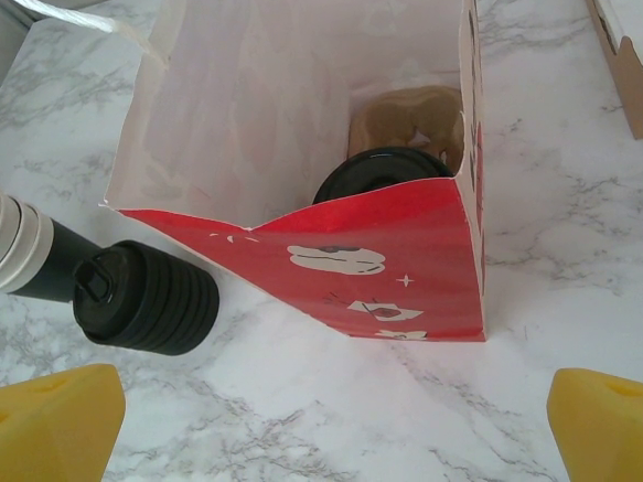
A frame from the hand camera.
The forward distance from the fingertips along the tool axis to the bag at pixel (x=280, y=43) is 219 millimetres.
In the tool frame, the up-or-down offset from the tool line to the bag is 60 millimetres up.
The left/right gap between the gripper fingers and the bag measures 35 millimetres left.
